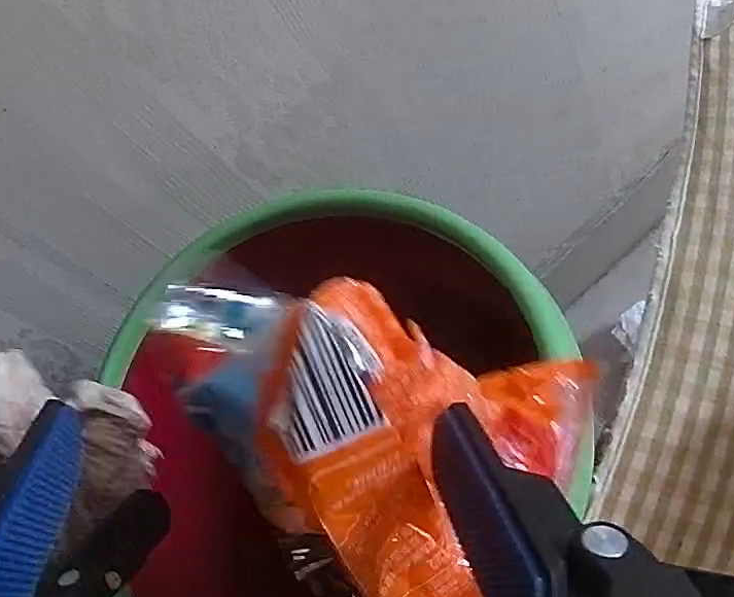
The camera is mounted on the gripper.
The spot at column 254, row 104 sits 0.36 m from the camera.
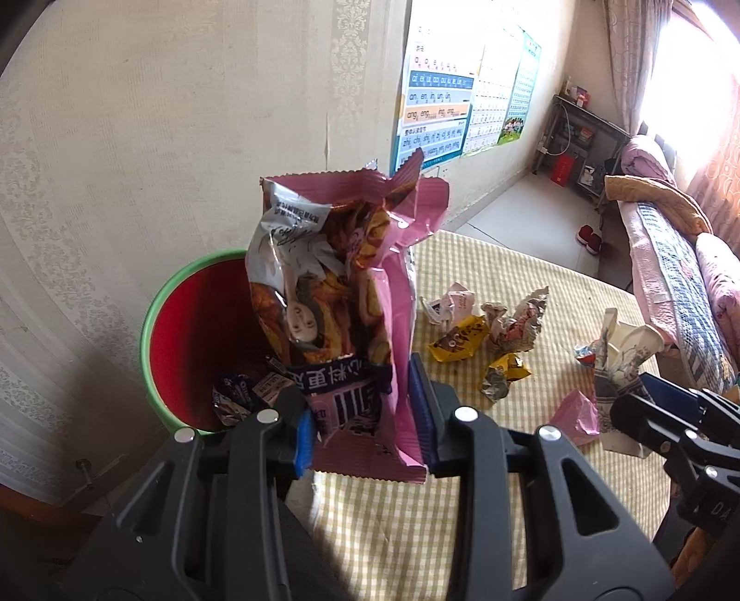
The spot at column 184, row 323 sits 0.32 m from the camera.
